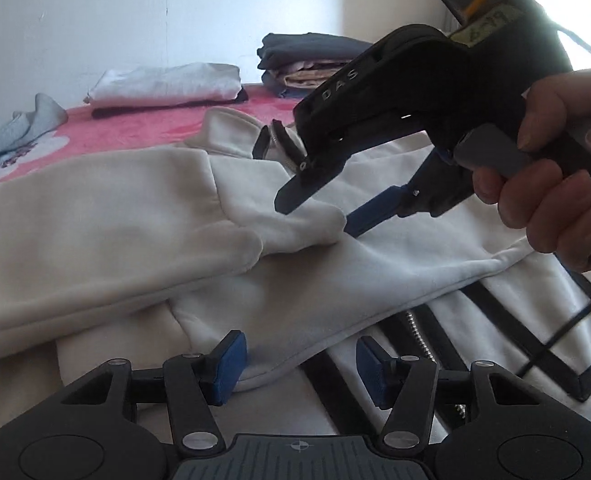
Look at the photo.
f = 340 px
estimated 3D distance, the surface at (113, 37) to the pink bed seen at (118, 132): 112.0 cm.
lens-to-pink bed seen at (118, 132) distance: 43.5 cm.
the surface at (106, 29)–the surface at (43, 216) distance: 143.0 cm.
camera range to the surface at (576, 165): 9.9 cm.
